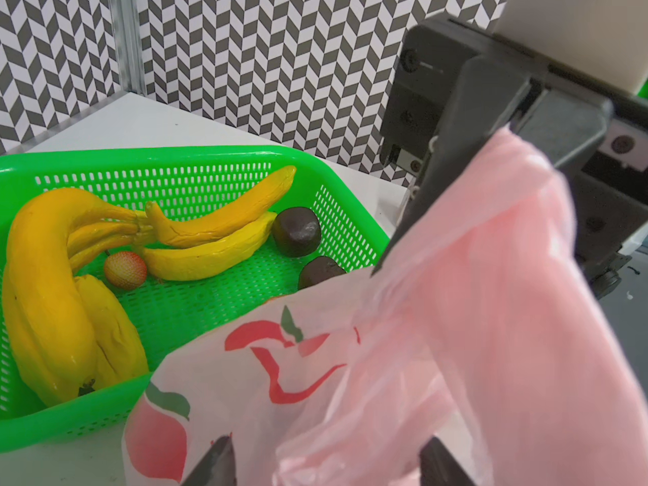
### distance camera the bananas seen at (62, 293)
Approx. 227 mm.

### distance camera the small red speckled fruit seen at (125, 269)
Approx. 330 mm.

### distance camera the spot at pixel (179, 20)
Approx. 611 mm.

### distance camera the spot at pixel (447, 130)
Approx. 98 mm.

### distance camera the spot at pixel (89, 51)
Approx. 566 mm.

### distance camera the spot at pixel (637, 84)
Approx. 111 mm.

